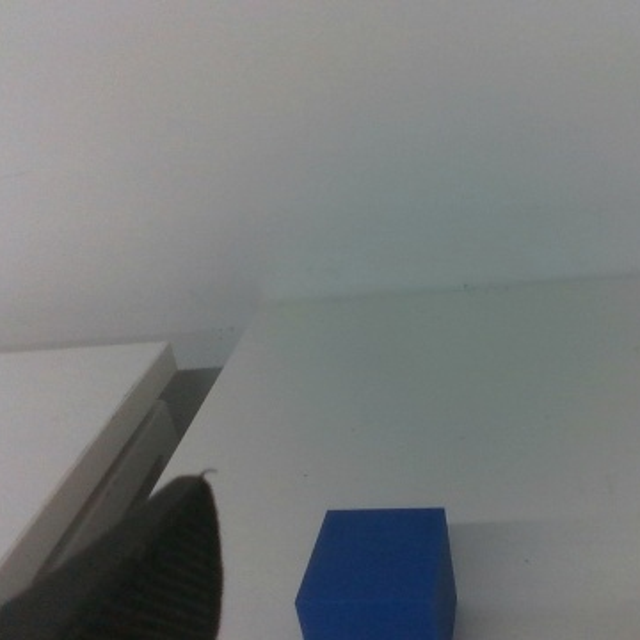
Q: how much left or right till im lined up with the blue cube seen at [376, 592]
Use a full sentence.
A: For the fingers to line up with the blue cube seen at [376, 592], the hand should shift 2.6 cm to the left.
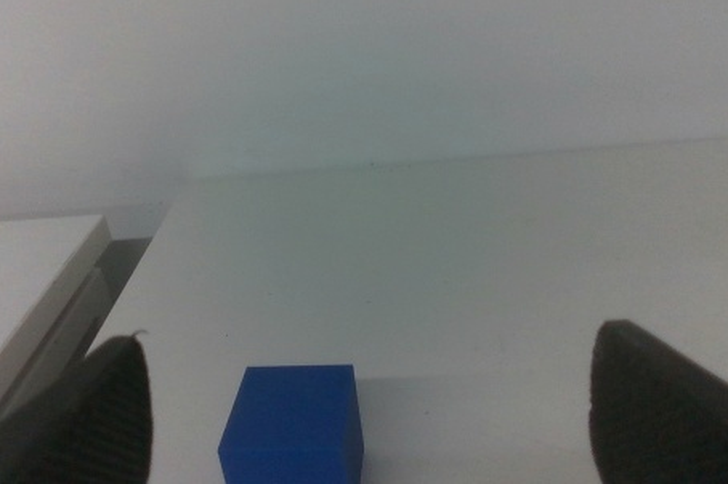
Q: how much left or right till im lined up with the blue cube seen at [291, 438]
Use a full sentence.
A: For the fingers to line up with the blue cube seen at [291, 438], the hand should shift 2.6 cm to the left.
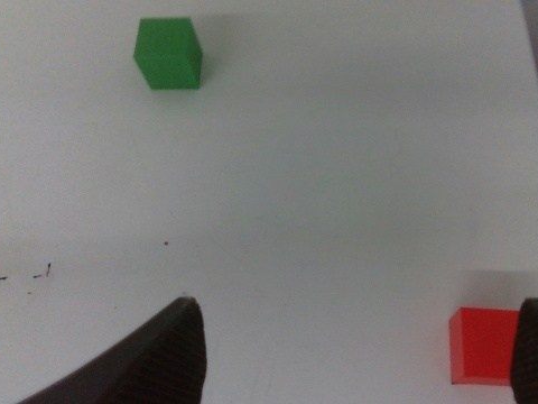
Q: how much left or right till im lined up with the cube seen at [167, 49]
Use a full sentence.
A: For the fingers to line up with the cube seen at [167, 49], the hand should shift 16.2 cm to the left.
